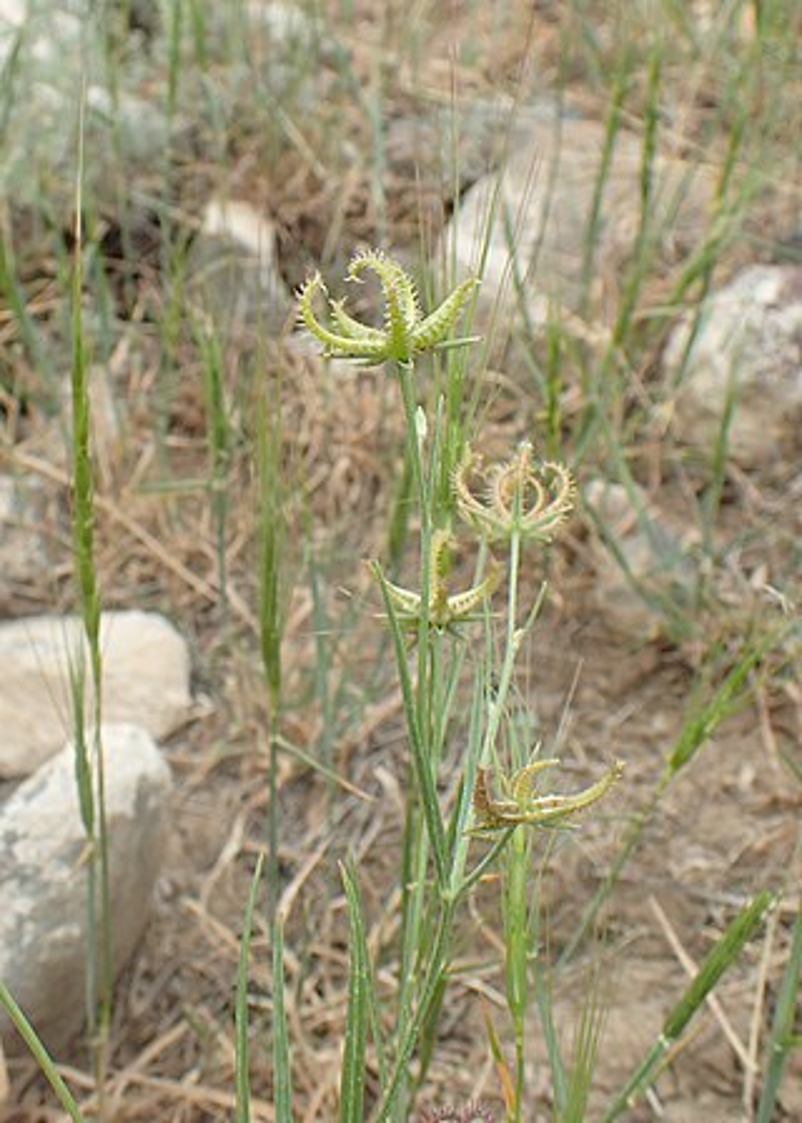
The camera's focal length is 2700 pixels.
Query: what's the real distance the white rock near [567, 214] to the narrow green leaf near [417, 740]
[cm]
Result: 43.0
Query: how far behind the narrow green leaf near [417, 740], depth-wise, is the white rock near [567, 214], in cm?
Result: 41.2
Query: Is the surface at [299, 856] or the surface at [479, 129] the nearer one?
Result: surface at [299, 856]
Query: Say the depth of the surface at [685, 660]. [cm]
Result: 60.8
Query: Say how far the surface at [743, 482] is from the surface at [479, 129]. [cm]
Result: 15.6
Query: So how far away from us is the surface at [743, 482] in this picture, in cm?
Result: 66.2
